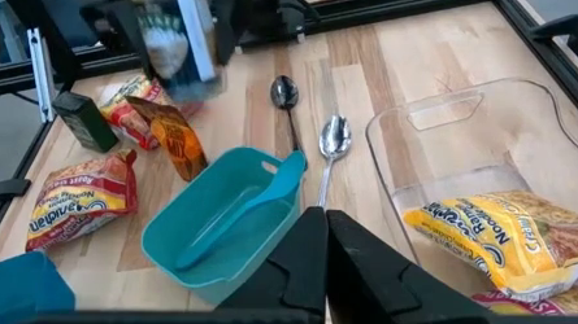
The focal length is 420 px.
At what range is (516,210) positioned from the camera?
1.095ft

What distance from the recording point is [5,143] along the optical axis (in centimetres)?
210.1

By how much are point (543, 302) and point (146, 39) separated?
35.5 cm

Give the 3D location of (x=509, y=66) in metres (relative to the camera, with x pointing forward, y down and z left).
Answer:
(0.557, -0.127, -0.294)

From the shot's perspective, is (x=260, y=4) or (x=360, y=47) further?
(x=360, y=47)

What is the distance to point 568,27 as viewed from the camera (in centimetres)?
54.8

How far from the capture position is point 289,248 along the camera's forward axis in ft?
0.26

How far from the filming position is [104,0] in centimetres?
37.3

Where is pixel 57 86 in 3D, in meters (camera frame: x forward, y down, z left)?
(0.724, -0.132, 0.403)

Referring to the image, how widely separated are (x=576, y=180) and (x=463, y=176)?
106 mm

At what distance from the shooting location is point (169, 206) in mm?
424

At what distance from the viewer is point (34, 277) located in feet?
1.36

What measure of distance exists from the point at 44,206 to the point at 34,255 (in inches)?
3.23

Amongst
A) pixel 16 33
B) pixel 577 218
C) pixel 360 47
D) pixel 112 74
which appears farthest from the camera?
pixel 16 33

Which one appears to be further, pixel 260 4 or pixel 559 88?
pixel 559 88

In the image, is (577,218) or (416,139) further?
(416,139)

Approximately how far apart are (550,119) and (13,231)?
0.66 m

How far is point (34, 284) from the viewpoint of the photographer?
16.58 inches

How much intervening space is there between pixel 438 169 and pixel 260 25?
1.302ft

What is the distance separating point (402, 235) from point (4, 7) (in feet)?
5.22

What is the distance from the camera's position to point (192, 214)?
45.1 centimetres

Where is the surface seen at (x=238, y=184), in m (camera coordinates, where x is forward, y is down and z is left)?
(0.481, 0.026, 0.058)

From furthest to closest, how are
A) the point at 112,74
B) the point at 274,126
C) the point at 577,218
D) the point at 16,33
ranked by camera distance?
the point at 16,33
the point at 112,74
the point at 274,126
the point at 577,218
